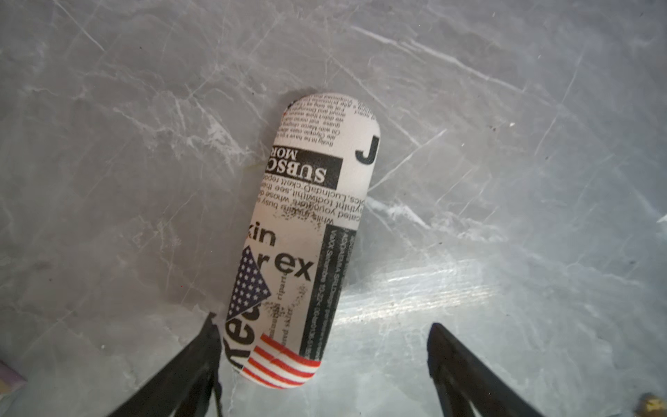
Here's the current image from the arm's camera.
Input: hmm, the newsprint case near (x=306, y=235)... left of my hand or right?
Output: My answer: left.
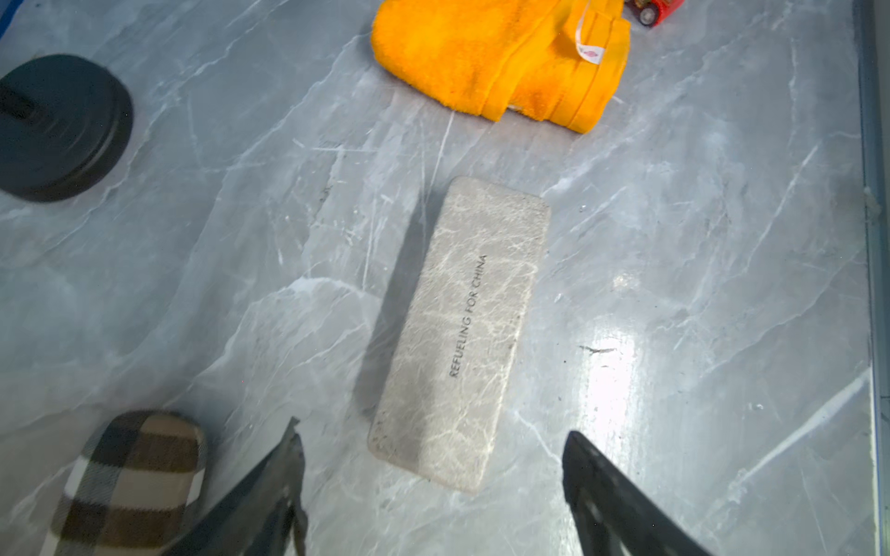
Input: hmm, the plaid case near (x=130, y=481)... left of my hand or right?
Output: My answer: left.
